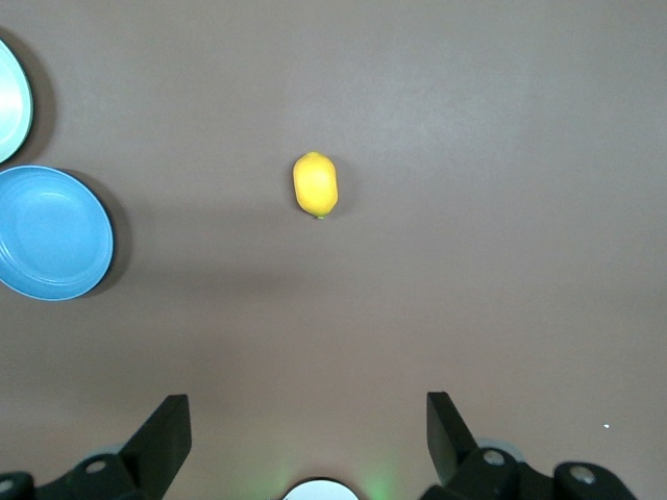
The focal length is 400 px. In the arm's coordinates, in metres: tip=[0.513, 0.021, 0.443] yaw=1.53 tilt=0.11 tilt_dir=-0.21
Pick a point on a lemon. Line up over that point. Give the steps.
Lemon: pixel (315, 184)
Where the gripper would land: (330, 226)
Error right in the picture: about -0.018 m
Error up in the picture: about 0.064 m
Picture right, in the arm's axes = (cos(yaw), sin(yaw)) = (cos(1.53), sin(1.53)) = (0.041, 0.999)
Picture up, in the arm's axes = (-sin(yaw), cos(yaw)) = (-0.999, 0.041)
Move = error right * picture right + error up * picture up = -0.018 * (0.041, 0.999) + 0.064 * (-0.999, 0.041) = (-0.065, -0.015) m
Target = tip + move = (0.513, 0.021) + (-0.065, -0.015) = (0.448, 0.006) m
Distance to move = sqrt((-0.065)^2 + (-0.015)^2) = 0.067 m
Already lined up (within 0.02 m)? 0.067 >= 0.02, so no
